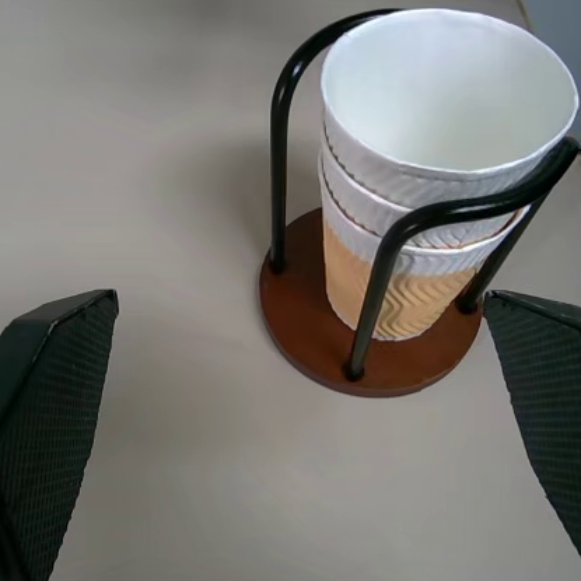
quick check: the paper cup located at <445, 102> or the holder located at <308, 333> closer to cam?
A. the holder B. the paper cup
B. the paper cup
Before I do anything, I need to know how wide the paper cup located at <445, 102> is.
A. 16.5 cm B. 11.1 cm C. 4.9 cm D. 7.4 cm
D. 7.4 cm
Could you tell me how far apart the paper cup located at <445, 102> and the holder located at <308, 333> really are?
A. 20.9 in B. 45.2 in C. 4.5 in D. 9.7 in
C. 4.5 in
